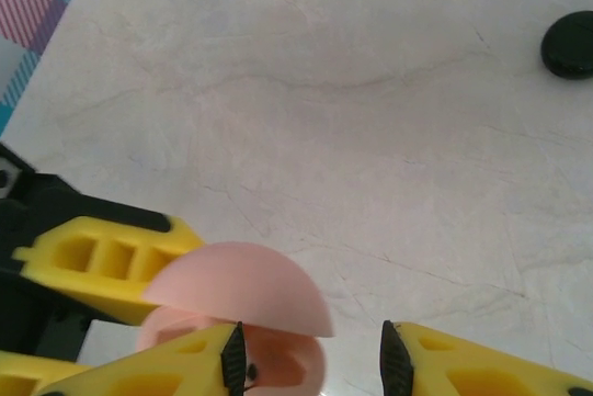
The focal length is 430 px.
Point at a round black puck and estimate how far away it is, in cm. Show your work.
Location: (581, 44)
Edges: (581, 11), (581, 79)
Span in pixels = 79 − 11 = 68 px
Real span ≈ 4.8 cm
Distance = focal length × real span ÷ span in pixels = 430 × 4.8 ÷ 68 = 30.4 cm
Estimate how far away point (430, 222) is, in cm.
33.2
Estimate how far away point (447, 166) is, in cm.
33.5
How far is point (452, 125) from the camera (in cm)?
34.0
